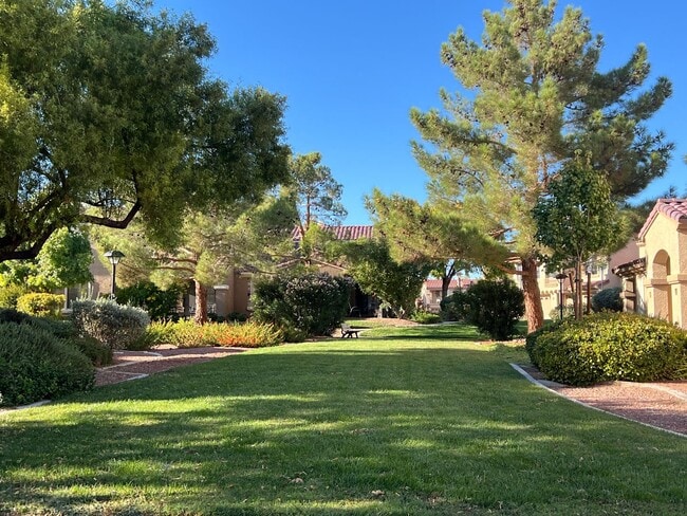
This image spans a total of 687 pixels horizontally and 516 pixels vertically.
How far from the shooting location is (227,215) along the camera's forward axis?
20.6m

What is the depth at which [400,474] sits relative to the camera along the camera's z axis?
4.47 meters

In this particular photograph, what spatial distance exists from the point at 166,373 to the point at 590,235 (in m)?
9.00

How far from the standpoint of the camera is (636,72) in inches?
728

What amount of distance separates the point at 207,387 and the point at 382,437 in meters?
4.29

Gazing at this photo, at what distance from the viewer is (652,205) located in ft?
60.4

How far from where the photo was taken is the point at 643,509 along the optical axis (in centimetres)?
386

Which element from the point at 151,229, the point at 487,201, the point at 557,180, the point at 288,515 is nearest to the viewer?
the point at 288,515

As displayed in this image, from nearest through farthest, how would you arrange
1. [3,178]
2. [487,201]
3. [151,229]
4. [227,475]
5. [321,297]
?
[227,475]
[3,178]
[151,229]
[487,201]
[321,297]

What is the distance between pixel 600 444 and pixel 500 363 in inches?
316

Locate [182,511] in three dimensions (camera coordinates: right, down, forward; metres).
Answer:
(-1.02, 1.60, 3.75)

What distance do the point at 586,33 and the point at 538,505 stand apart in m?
17.2

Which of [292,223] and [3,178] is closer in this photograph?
[3,178]

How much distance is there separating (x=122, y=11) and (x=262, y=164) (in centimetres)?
394

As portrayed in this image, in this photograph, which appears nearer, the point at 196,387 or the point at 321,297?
the point at 196,387

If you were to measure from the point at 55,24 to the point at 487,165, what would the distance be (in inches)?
503

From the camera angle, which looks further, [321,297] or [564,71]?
[321,297]

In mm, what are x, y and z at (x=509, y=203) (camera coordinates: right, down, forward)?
(4906, -1604, 17531)

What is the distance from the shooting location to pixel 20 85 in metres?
8.70

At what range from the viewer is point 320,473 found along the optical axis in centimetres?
454

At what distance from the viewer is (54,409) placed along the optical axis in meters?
7.32

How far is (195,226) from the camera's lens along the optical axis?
22703 millimetres

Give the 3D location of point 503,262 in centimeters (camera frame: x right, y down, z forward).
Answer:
(494, 15, 1834)
